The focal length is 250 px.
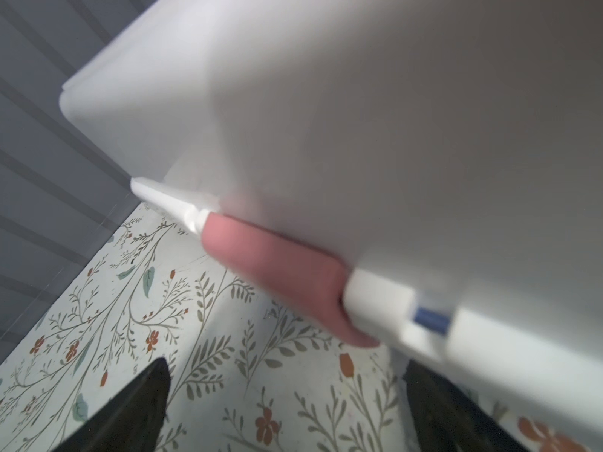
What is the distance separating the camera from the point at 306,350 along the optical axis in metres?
0.13

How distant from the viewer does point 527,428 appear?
8.8 cm

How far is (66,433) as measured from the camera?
6.79 inches

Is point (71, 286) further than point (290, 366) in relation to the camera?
Yes

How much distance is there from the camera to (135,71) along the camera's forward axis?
59mm

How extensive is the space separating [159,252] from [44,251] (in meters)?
0.20

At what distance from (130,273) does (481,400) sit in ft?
0.92

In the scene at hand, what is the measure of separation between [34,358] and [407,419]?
1.136 feet

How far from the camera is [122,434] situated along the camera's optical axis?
0.215 feet

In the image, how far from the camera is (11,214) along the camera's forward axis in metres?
0.27

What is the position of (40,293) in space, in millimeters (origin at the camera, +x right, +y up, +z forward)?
(-339, -82, 311)

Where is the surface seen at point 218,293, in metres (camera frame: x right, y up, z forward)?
(-0.060, -0.045, 0.179)

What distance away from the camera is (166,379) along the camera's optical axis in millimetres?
90

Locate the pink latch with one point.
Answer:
[278, 278]

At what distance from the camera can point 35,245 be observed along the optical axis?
0.29 meters

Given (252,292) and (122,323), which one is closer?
(252,292)

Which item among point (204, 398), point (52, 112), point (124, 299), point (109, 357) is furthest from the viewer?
point (52, 112)

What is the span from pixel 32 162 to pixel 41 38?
0.12m
